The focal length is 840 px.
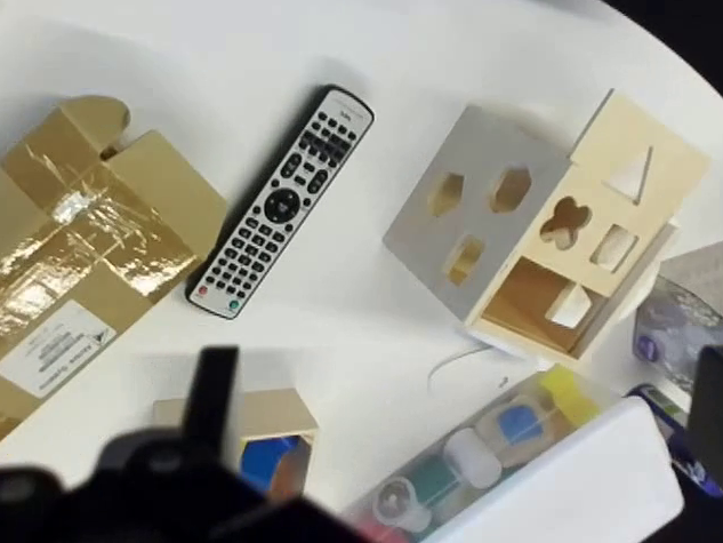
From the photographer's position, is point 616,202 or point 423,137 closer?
point 616,202

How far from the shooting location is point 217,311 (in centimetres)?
67.6

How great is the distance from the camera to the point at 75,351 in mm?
603

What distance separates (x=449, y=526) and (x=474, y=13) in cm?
46.1

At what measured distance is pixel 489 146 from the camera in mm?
676

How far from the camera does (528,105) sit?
2.436 feet

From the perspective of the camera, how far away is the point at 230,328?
2.340 ft

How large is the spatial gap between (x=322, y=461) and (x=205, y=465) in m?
0.743

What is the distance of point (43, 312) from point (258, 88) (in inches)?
8.92

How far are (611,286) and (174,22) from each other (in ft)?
1.304

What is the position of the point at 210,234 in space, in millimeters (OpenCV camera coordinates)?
(-112, -27, 613)

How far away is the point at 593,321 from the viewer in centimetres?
70.7

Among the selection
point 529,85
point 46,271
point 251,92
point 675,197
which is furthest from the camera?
point 529,85

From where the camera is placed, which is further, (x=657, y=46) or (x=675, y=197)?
(x=657, y=46)

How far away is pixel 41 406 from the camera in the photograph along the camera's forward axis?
614mm

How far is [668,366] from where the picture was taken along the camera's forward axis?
35.54 inches

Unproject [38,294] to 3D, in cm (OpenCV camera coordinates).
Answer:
(-22.2, 1.6, 56.1)

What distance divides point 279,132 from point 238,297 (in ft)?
0.453

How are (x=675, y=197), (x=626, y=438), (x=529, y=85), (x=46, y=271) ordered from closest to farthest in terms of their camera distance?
(x=46, y=271) → (x=675, y=197) → (x=529, y=85) → (x=626, y=438)

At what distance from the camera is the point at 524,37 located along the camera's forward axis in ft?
2.322

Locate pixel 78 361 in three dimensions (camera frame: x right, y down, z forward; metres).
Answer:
(-0.211, 0.067, 0.610)

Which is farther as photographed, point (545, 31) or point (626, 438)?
point (626, 438)

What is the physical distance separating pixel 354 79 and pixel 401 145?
0.076 metres
